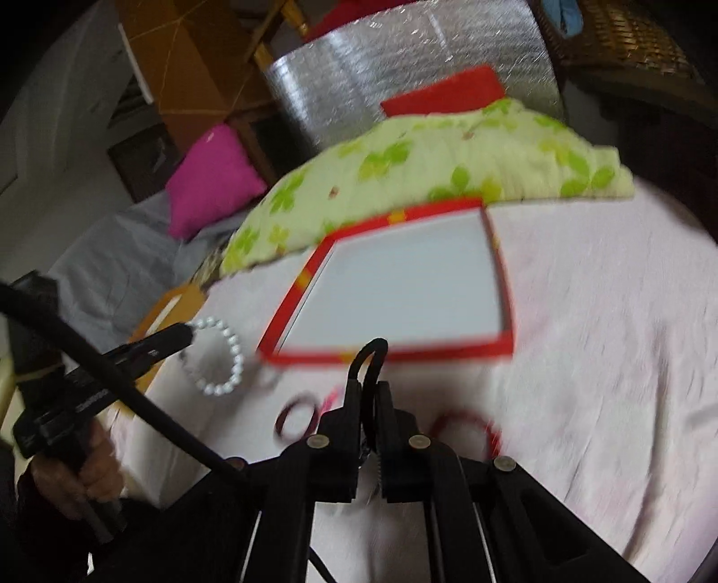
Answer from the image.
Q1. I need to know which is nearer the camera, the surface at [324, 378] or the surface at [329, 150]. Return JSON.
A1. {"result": "surface at [324, 378]"}

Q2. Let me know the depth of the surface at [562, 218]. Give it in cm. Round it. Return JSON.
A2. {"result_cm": 30}

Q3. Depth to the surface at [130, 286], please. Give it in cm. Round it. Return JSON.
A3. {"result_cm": 62}

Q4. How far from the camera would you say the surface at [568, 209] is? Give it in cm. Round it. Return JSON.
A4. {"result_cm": 31}

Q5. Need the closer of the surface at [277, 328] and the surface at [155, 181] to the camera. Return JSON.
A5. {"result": "surface at [277, 328]"}

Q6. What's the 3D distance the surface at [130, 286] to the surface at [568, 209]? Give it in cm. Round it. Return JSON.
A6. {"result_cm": 108}

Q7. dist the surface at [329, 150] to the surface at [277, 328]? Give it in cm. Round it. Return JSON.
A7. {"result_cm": 46}

